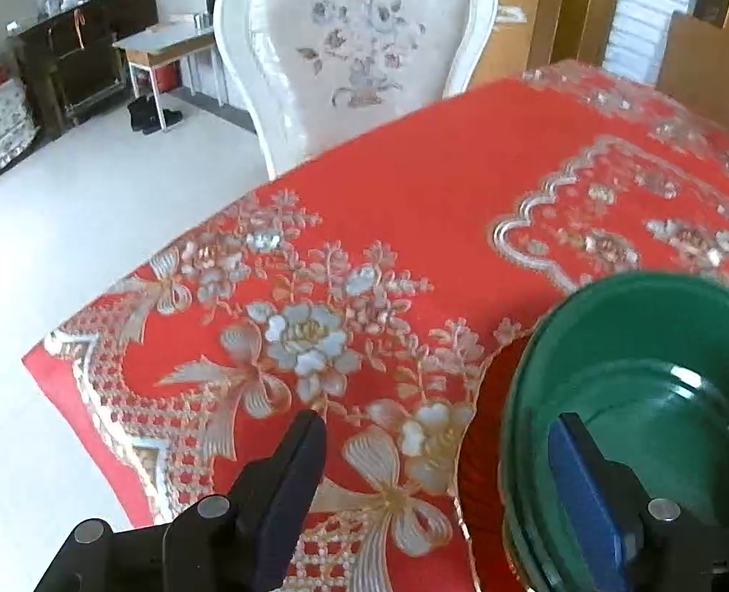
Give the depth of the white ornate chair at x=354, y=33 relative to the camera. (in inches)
26.2 in
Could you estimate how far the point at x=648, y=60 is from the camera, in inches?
33.1 in
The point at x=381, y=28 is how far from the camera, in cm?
67.0 cm
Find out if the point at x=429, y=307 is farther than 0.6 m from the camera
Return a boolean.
False
